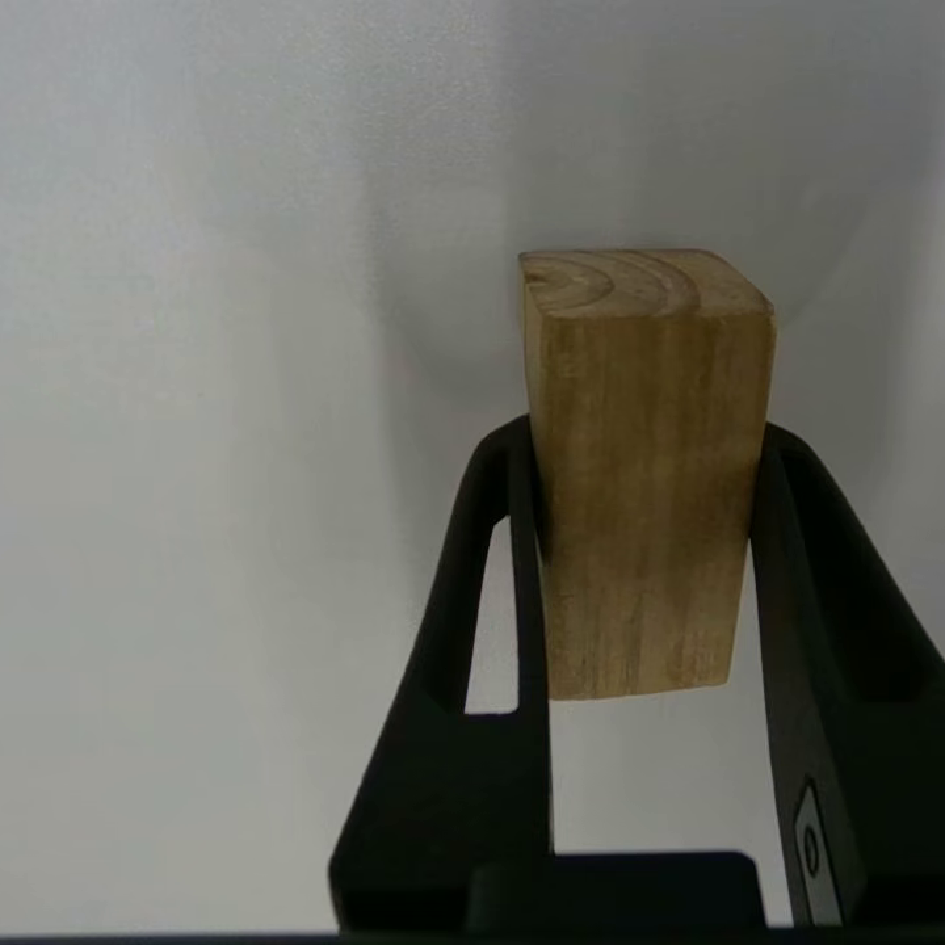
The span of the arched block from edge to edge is 2.7 cm.
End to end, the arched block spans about 6.3 cm.
